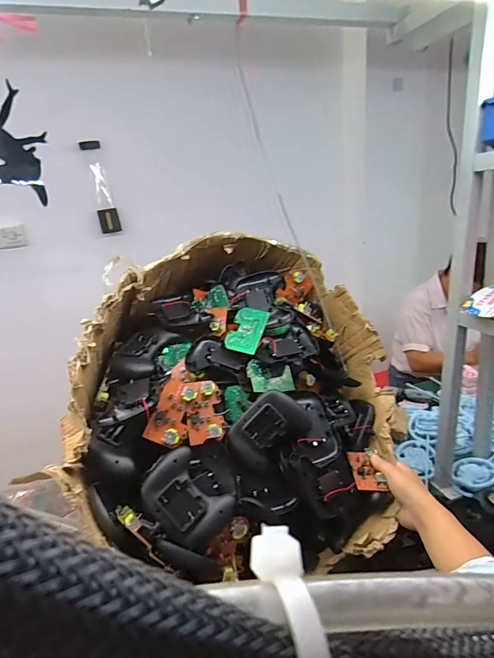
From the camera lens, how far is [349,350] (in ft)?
2.718

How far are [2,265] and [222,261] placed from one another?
1530mm

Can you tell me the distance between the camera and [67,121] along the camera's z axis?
1.662 meters

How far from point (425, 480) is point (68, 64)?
1.933 metres

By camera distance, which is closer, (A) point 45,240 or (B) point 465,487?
(B) point 465,487

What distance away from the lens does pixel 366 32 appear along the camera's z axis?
1.714 metres

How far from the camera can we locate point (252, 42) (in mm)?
1978

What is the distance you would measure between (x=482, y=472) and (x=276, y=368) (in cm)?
65.5

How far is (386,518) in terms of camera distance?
0.580 metres

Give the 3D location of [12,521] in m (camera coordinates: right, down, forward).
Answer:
(-0.026, 0.021, 0.043)

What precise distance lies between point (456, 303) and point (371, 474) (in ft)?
1.358

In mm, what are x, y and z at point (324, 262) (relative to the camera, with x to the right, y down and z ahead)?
(495, -423, 2479)

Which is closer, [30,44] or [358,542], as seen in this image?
[358,542]

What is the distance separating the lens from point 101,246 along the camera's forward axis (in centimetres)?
182.4

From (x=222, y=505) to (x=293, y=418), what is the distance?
0.160 m

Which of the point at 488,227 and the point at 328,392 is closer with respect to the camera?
the point at 328,392

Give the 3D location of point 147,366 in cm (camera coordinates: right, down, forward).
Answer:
(-15.4, 5.9, 60.3)

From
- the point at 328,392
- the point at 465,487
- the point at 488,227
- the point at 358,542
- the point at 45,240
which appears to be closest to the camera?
the point at 358,542

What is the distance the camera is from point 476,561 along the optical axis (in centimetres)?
40.4

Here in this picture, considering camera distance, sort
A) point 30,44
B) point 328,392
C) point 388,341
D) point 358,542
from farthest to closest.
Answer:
point 388,341 → point 30,44 → point 328,392 → point 358,542

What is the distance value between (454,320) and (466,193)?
25.3 centimetres

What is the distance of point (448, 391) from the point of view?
87.7 cm

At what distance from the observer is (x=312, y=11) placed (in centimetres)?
104.6
